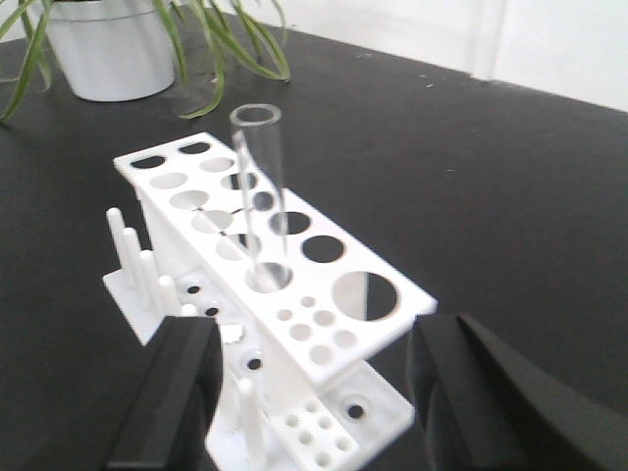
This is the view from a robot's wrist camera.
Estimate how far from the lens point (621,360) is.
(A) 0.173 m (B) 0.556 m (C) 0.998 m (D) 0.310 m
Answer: D
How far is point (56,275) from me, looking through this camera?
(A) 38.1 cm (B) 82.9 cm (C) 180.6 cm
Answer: A
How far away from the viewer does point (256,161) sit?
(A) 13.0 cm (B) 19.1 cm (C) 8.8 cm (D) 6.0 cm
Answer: B
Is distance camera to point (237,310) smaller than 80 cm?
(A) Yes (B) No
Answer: A
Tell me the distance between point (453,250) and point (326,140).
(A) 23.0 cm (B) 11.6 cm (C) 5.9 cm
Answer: A
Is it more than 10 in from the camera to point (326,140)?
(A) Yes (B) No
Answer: A
